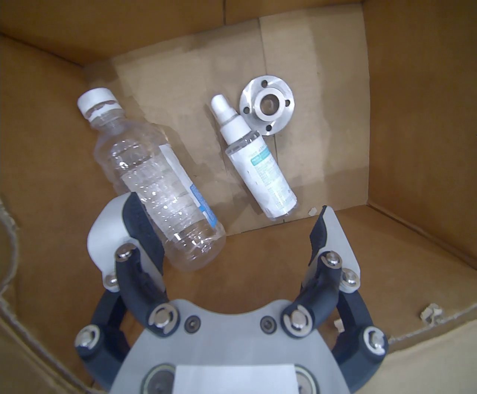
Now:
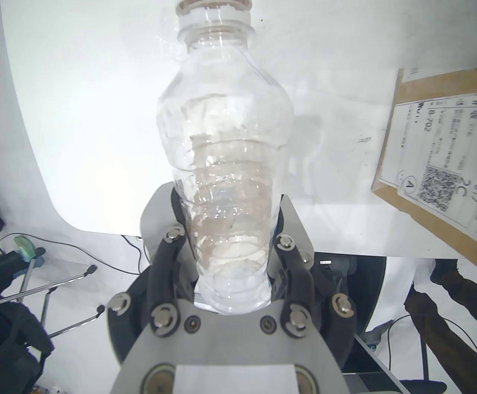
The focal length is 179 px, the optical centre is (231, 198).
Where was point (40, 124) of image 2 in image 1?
out of view
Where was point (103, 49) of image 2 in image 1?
out of view
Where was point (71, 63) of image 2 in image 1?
out of view
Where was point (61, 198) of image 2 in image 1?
out of view
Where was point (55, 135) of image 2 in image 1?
out of view
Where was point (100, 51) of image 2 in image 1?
out of view
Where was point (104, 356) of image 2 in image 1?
out of view
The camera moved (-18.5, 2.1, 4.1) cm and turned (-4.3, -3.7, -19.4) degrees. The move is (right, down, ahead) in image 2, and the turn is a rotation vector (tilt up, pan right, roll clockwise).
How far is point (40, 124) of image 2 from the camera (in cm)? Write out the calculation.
Match in image 1: out of view, so can't triangulate
Estimated depth ≈ 21.8 cm
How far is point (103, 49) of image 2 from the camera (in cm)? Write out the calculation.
Match in image 1: out of view, so can't triangulate
Estimated depth ≈ 17.5 cm
